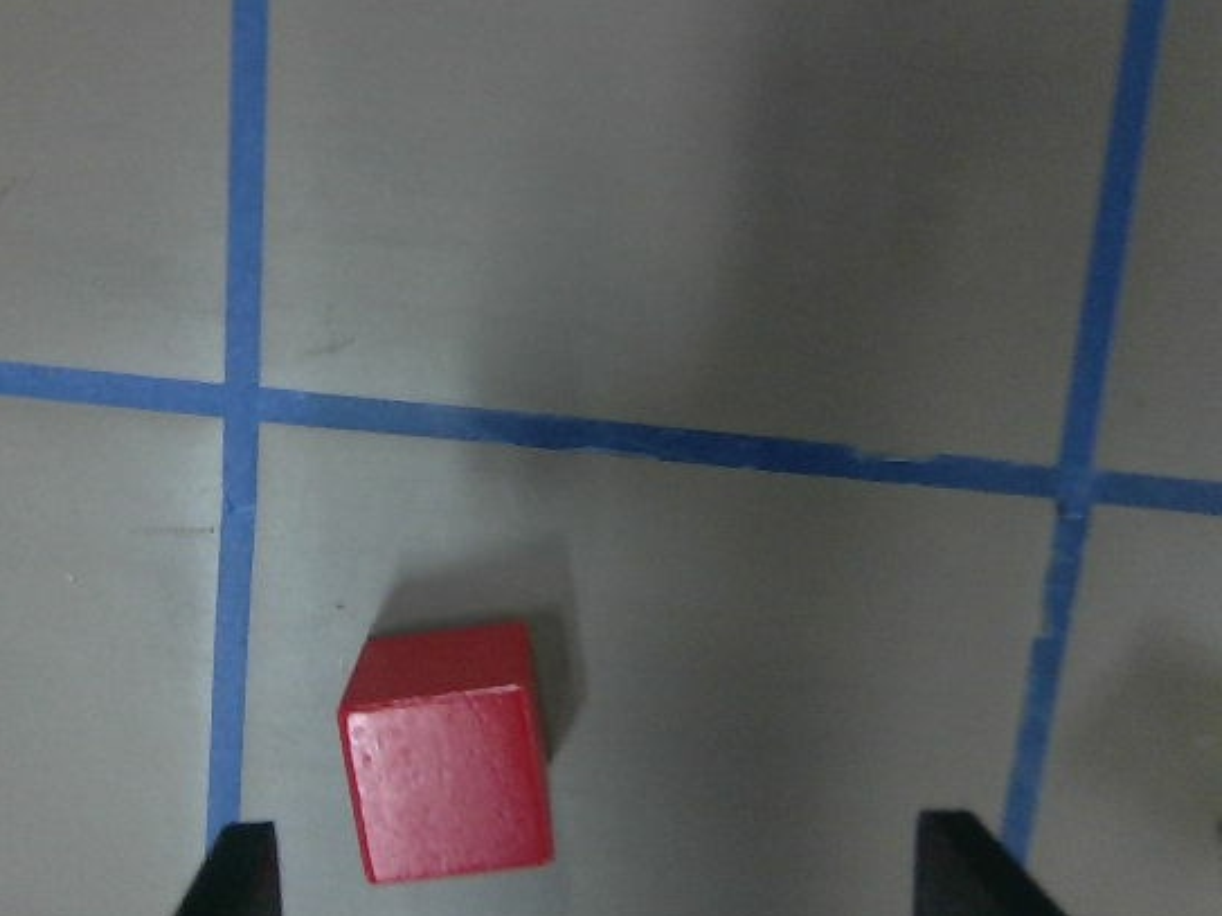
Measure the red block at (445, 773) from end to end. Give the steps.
Actual span ≈ 6.5 cm
Edge pixels: (429, 633), (458, 875)
Span in pixels = √((458 − 429)² + (875 − 633)²) = 244 px
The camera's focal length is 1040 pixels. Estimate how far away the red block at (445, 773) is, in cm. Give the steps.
Distance = focal length × actual span ÷ span in pixels = 1040 × 6.5 ÷ 244 = 27.7 cm
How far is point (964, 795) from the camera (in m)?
0.310
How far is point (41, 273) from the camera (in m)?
0.289
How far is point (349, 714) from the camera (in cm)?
26.0
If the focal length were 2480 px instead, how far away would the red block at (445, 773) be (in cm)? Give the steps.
Distance = focal length × actual span ÷ span in pixels = 2480 × 6.5 ÷ 244 = 66.1 cm
